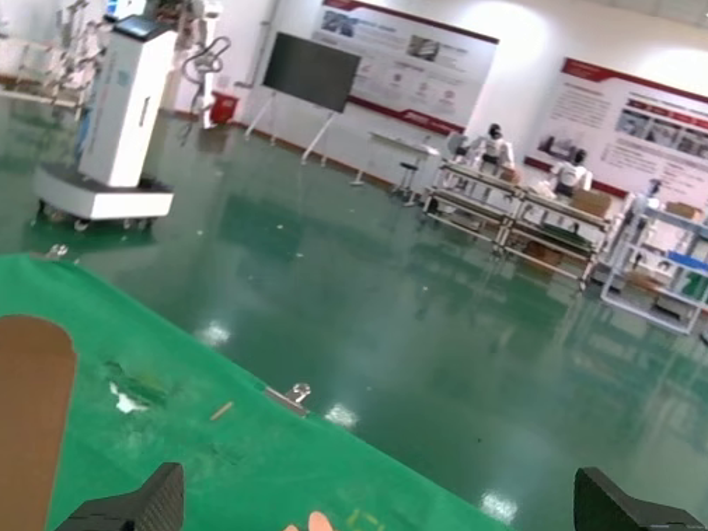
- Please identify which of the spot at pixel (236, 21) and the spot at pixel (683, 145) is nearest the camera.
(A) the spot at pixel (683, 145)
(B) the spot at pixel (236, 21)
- (A) the spot at pixel (683, 145)
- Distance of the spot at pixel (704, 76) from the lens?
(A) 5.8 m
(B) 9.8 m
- (A) 5.8 m
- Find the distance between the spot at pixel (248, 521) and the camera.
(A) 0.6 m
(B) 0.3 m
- (A) 0.6 m
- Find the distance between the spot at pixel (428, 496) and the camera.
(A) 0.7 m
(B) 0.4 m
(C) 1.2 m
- (A) 0.7 m
